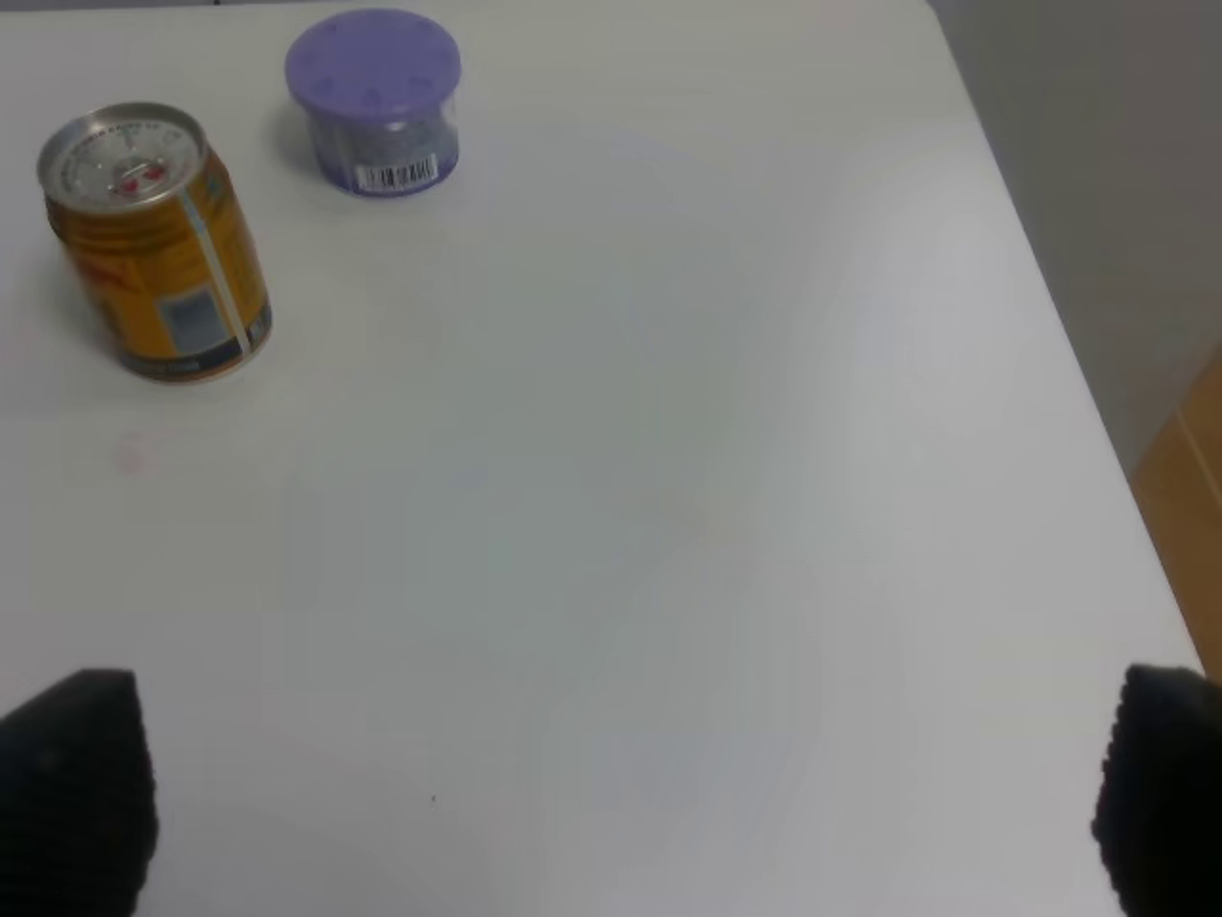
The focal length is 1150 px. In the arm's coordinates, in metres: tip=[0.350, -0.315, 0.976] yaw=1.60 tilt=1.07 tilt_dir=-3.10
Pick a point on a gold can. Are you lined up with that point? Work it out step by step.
Gold can: pixel (157, 245)
Going straight down, the gripper lands: below the image
Error right in the image ≈ -0.167 m
Error up in the image ≈ 0.272 m
Image right, in the arm's axes = (cos(yaw), sin(yaw)) = (cos(1.60), sin(1.60)) = (-0.029, 1.000)
Image up, in the arm's axes = (-sin(yaw), cos(yaw)) = (-1.000, -0.029)
Move = error right × image right + error up × image up = -0.167 × (-0.029, 1.000) + 0.272 × (-1.000, -0.029) = (-0.267, -0.175) m
New position = tip + move = (0.350, -0.315) + (-0.267, -0.175) = (0.083, -0.490) m
Length of the move = √((-0.267)² + (-0.175)²) = 0.319 m
Lined up (within 0.02 m)? 0.319 ≥ 0.02, so no
